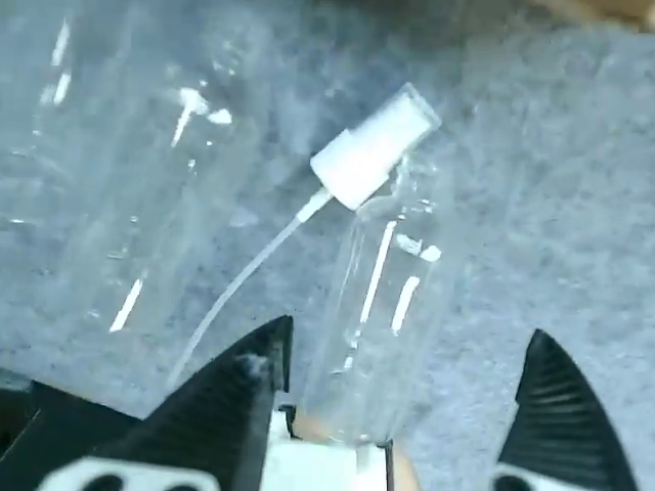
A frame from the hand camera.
**Question:** What's the distance from my viewpoint to the point at (447, 281)? Give it in cm. Answer in JSON.
**Answer:** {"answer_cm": 18.7}

**Question:** How far off is the thin tube at (241, 281) from whoever took this picture? Give it in cm. Answer in JSON.
**Answer:** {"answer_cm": 19.2}

**Question:** What distance separates the point at (325, 24) from the camera? Give it in cm. Answer in JSON.
**Answer:** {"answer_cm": 14.7}

**Question:** distance from camera to the point at (120, 231)? Give it in cm. Answer in JSON.
**Answer:** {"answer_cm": 18.3}

